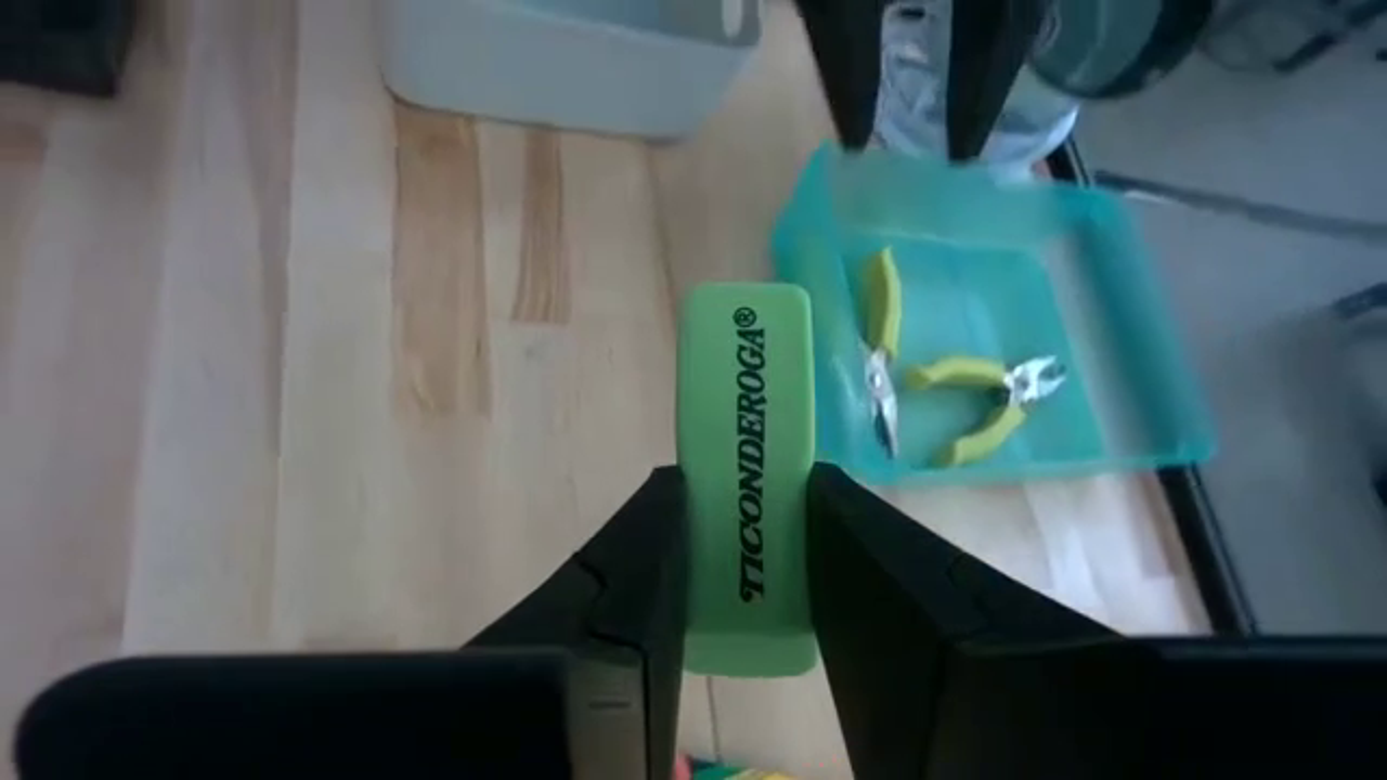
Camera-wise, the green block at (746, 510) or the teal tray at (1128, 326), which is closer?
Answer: the green block
